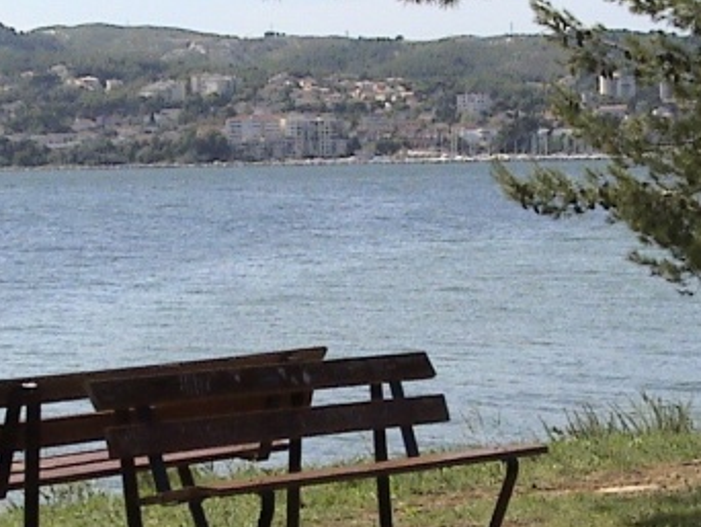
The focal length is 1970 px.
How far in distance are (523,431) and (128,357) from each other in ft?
30.1

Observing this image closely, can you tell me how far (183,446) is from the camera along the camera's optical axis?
713 centimetres

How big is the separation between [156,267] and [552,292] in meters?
12.7

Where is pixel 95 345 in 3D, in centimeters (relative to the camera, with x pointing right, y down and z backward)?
(-367, 118, -2831)

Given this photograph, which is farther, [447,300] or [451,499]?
[447,300]

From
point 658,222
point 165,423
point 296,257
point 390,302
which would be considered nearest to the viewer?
point 165,423

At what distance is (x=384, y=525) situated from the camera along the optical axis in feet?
27.0

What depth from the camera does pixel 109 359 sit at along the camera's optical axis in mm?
26470

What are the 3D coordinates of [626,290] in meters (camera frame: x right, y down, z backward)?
(5.07, 0.49, -36.29)

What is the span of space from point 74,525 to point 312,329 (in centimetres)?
1926

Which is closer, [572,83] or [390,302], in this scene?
[572,83]

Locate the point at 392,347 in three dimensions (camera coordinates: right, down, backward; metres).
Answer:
(0.58, 1.15, -27.02)

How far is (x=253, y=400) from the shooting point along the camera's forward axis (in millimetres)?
8228

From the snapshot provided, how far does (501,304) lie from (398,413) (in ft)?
85.3

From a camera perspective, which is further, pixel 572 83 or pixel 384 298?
pixel 384 298

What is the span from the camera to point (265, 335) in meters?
28.9

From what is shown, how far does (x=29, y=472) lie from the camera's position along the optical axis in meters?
7.37

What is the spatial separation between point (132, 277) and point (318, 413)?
35.5 metres

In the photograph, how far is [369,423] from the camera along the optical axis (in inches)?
306

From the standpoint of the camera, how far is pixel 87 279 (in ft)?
139

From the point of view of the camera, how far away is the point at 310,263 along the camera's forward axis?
44.9 metres

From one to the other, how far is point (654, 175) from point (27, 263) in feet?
119

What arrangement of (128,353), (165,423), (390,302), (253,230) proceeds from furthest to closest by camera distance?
1. (253,230)
2. (390,302)
3. (128,353)
4. (165,423)
